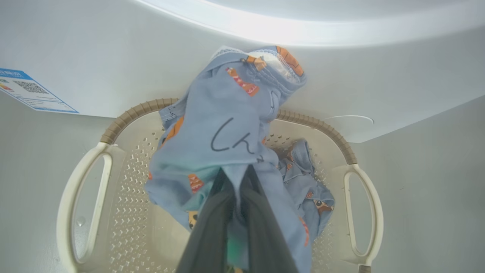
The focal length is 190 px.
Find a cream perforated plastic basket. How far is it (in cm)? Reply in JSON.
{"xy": [137, 238], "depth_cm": 23.1}
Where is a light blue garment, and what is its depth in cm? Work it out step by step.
Pixel: (310, 193)
Edge pixels: (290, 150), (324, 226)
Span in the image = sqrt((324 - 290)^2 + (226 - 150)^2) = 83 px
Real span: about 11.0 cm
Depth = focal length * real span / span in the image = 190 * 11.0 / 83 = 25.2 cm
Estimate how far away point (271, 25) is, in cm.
14.3
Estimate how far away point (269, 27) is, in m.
0.143
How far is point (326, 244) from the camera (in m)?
0.238
